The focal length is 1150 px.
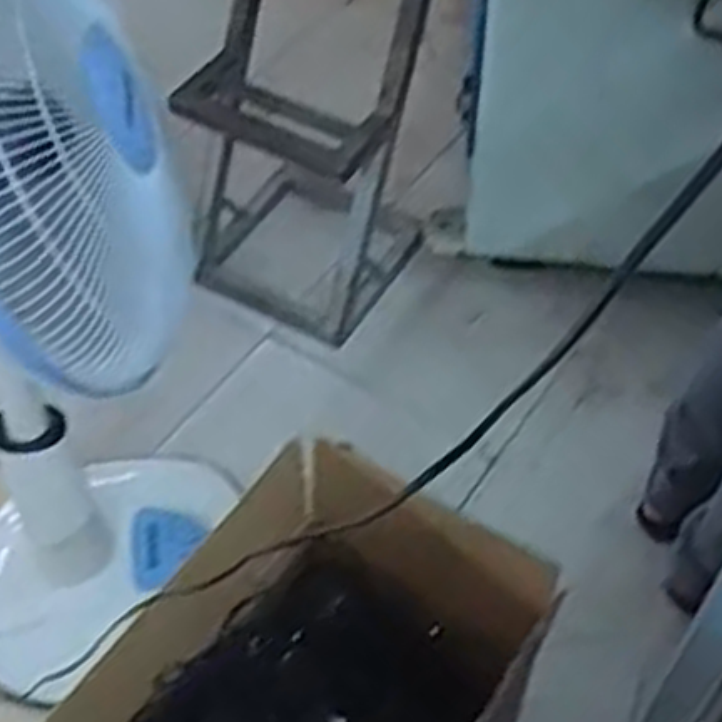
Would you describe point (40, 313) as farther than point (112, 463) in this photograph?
No

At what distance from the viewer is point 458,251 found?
5.780 feet

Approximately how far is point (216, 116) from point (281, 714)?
0.855 m

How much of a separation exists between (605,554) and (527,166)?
53.0 centimetres

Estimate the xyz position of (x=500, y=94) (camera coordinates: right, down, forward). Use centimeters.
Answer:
(18.1, -34.6, 148.4)

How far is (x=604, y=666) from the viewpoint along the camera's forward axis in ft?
4.630

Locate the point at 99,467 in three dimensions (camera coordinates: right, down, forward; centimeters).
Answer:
(-35.7, 14.5, 158.9)

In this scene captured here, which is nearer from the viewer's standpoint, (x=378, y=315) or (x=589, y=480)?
(x=589, y=480)

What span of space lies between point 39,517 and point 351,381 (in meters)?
0.491

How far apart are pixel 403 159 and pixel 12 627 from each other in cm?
96.7

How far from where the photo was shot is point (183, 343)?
5.557 feet

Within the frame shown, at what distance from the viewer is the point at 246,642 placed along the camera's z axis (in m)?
1.184

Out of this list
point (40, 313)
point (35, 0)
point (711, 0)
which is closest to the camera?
point (35, 0)

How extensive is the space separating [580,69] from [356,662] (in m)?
0.755

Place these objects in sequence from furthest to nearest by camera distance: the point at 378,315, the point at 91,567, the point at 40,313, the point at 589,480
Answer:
the point at 378,315, the point at 589,480, the point at 91,567, the point at 40,313

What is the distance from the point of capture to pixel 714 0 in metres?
1.297

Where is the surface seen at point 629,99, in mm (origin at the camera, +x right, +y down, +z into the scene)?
(339, -331, 1441)

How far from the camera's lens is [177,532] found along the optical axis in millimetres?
1498

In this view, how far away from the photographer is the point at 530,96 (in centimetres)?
146.7

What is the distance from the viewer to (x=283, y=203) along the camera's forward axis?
75.10 inches

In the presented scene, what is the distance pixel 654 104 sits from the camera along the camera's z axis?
145.3 cm

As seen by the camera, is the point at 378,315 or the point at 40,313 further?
the point at 378,315

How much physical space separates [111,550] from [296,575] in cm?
30.4
